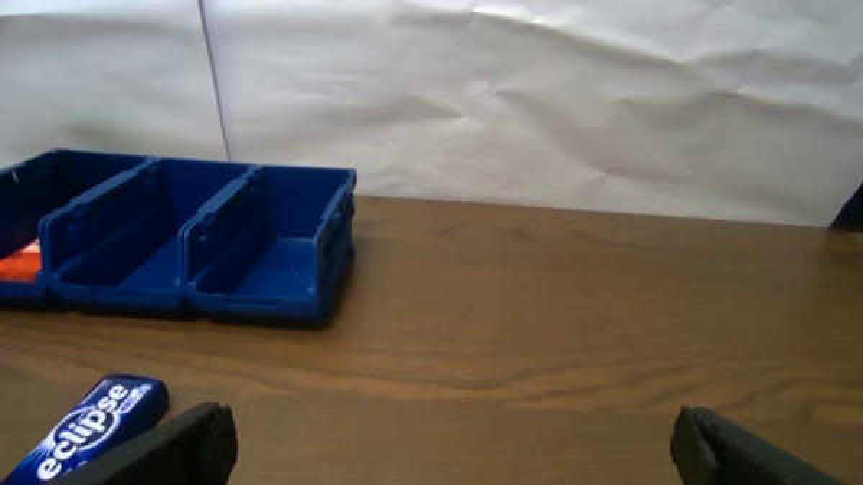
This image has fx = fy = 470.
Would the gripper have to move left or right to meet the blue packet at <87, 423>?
left
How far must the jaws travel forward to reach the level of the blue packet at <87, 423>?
3.7 inches
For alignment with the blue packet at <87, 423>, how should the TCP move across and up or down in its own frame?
left 7.6 inches, down 4.4 inches
